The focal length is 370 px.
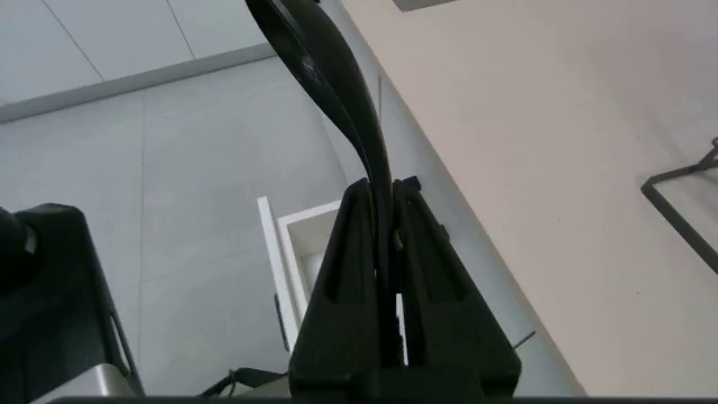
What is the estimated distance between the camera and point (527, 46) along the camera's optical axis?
0.396 m

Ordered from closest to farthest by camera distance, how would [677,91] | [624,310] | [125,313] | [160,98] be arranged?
[624,310] < [677,91] < [125,313] < [160,98]

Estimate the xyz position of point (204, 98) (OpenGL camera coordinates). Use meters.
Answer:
(-0.673, 0.458, -1.588)

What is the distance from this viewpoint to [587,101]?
343mm

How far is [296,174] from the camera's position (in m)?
1.281

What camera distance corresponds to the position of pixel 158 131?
1.543 meters

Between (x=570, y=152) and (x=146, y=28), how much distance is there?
166.8 centimetres

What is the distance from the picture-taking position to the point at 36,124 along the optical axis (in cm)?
173.2

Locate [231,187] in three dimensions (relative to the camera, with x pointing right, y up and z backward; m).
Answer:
(-0.457, 0.052, -1.314)

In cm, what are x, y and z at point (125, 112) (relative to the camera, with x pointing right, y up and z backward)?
(-107.0, 41.2, -165.1)

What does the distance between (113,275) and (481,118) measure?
4.430ft

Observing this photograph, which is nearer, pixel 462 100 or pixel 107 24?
pixel 462 100

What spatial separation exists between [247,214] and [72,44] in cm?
102.3

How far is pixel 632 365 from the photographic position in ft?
0.728

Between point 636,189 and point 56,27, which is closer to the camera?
point 636,189

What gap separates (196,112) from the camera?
155.2 centimetres

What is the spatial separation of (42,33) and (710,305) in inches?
76.87

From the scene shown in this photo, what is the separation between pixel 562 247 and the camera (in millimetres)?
268

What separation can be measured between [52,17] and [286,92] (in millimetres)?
887

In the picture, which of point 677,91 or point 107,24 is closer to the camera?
point 677,91

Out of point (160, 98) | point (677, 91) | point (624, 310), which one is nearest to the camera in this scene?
point (624, 310)

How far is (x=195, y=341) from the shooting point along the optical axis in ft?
3.527

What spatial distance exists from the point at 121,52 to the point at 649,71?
1782 mm
